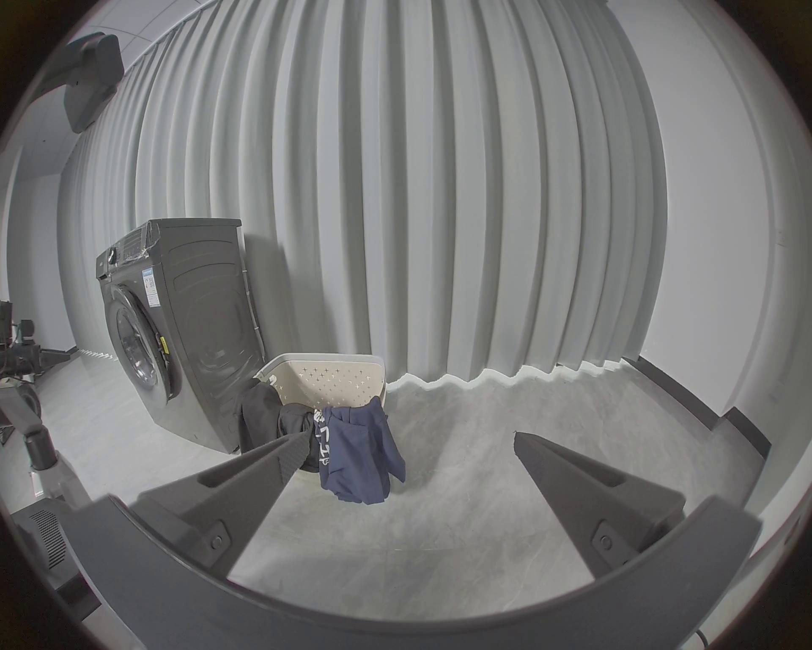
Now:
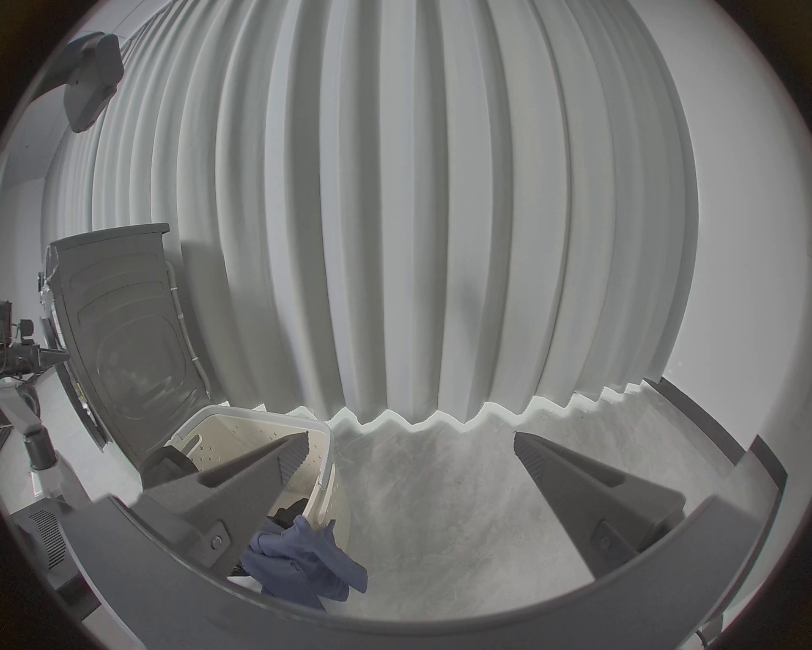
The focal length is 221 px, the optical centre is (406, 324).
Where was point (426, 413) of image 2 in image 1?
[438, 373]
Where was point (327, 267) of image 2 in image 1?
[367, 259]
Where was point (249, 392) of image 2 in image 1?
hidden
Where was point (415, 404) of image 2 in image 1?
[430, 365]
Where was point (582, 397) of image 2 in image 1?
[565, 368]
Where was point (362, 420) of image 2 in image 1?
[388, 380]
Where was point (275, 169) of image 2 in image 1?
[330, 185]
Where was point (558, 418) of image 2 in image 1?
[543, 382]
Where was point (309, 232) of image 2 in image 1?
[356, 233]
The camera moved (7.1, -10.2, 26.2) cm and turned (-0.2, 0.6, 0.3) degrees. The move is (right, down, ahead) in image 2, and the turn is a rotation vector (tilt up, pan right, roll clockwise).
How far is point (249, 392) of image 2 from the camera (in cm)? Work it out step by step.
In image 1: hidden, so can't triangulate
Depth ≈ 83.2 cm
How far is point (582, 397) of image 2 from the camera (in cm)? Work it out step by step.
In image 1: (565, 368)
Lens distortion: too large to triangulate
Depth ≈ 87.7 cm
